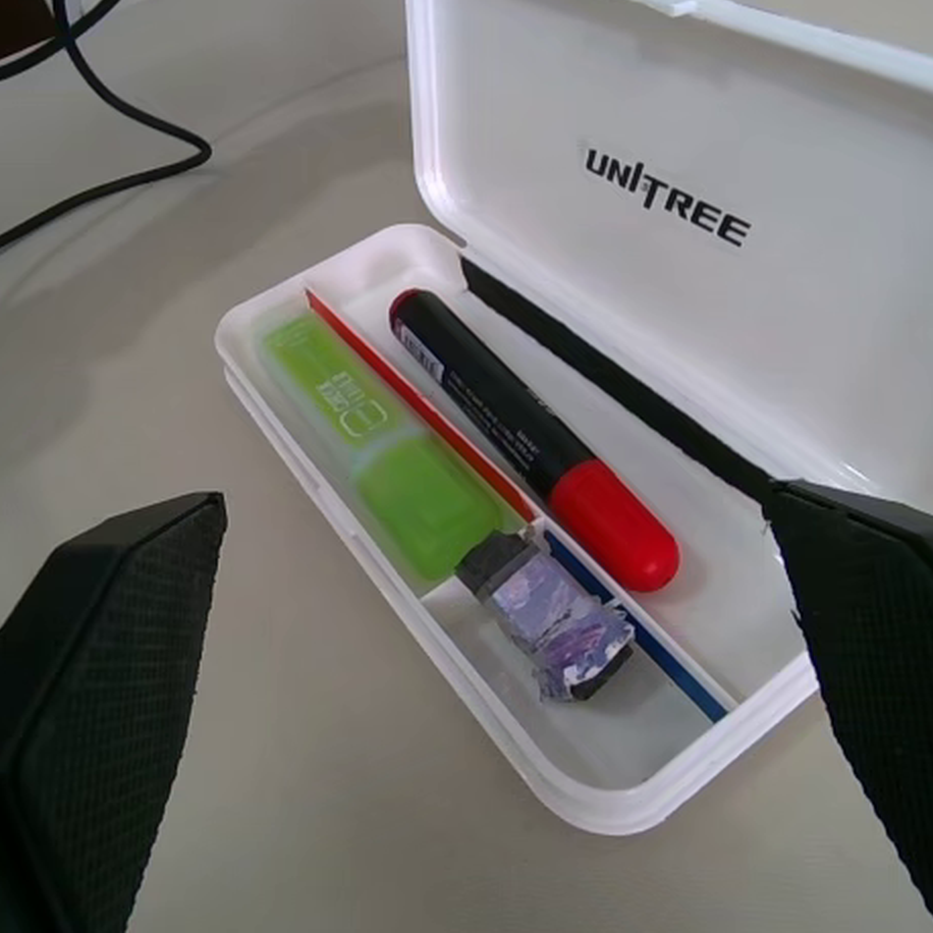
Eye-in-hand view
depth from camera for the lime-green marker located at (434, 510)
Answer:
20.9 centimetres
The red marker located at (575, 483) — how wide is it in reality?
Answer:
1.8 centimetres
